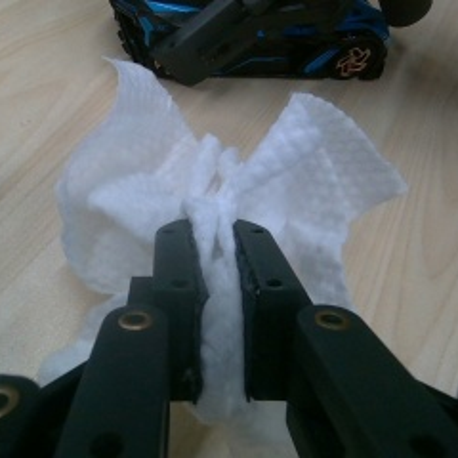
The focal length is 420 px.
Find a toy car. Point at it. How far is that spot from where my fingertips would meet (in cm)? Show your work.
Where the fingertips would meet: at (205, 256), depth ≈ 11.4 cm
Toy car: at (298, 44), depth ≈ 19.0 cm
Forward = object depth - fingertip depth = 19.0 - 11.4 = 7.6 cm
Right of the fingertips ≈ 5.0 cm
Down from the fingertips ≈ -9.2 cm
Distance = √(forward² + right² + down²) = √(7.6² + 5.0² + (-9.2)²) = 12.9 cm
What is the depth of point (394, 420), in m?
0.049
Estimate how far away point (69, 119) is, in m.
0.169
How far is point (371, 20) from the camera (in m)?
0.193
